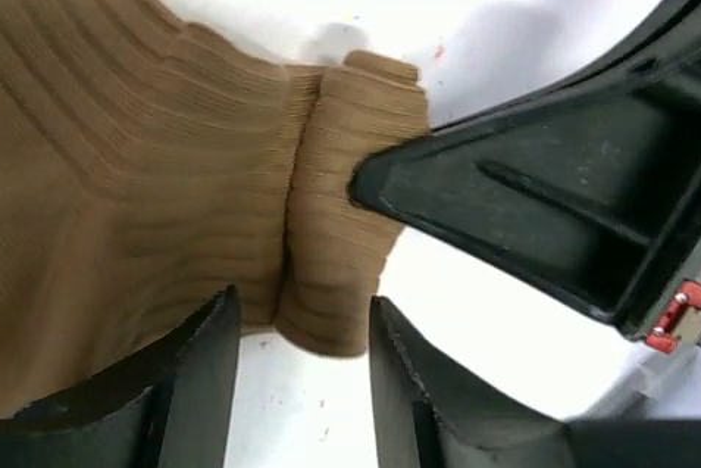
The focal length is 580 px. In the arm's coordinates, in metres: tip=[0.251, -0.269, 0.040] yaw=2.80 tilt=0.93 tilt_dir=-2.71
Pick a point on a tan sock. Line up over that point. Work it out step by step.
Tan sock: pixel (369, 109)
Where the gripper would land: (246, 280)
Error right in the image ≈ 0.027 m
Error up in the image ≈ 0.049 m
Image right, in the arm's axes = (cos(yaw), sin(yaw)) = (cos(2.80), sin(2.80)) = (-0.942, 0.335)
Image up, in the arm's axes = (-sin(yaw), cos(yaw)) = (-0.335, -0.942)
Move = error right × image right + error up × image up = 0.027 × (-0.942, 0.335) + 0.049 × (-0.335, -0.942) = (-0.042, -0.037) m
New position = tip + move = (0.251, -0.269) + (-0.042, -0.037) = (0.209, -0.306) m
Distance to move = √((-0.042)² + (-0.037)²) = 0.056 m
Lined up to begin with (within 0.02 m)? 0.056 ≥ 0.02, so no
